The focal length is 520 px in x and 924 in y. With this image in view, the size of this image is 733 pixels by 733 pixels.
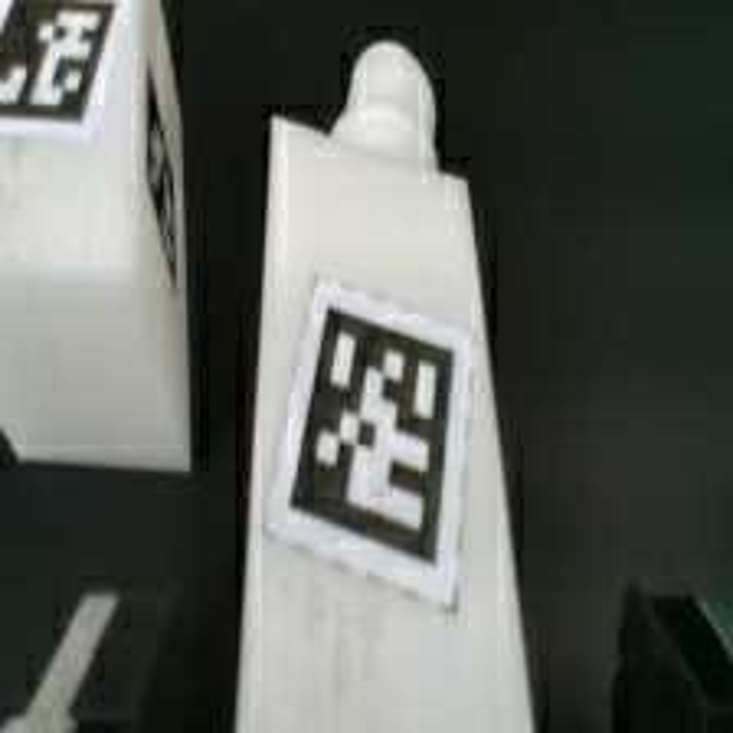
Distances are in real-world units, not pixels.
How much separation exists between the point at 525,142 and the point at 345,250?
81 mm

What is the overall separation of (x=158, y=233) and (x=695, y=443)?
4.58 inches

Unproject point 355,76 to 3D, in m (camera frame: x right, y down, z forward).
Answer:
(-0.004, -0.035, 0.115)

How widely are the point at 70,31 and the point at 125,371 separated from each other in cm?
4.0

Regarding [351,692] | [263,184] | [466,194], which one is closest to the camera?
[351,692]

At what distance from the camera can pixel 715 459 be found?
11.4 cm

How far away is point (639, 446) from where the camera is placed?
115 millimetres

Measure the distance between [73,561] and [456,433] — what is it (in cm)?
7.7

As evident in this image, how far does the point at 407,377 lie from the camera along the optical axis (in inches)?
2.98

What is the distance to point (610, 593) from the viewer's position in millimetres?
103

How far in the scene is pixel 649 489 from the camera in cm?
11.1

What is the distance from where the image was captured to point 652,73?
0.516 feet

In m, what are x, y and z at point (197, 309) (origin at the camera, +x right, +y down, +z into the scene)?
(-0.041, -0.007, 0.121)

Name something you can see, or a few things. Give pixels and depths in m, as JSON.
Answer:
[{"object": "stool leg", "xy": [377, 394], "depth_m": 0.075}, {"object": "black table", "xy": [607, 361], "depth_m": 0.122}]

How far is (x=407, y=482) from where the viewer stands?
0.070 meters

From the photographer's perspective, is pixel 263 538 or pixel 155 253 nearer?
pixel 263 538

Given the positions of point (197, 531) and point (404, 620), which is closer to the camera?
point (404, 620)

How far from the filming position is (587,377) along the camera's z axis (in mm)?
120
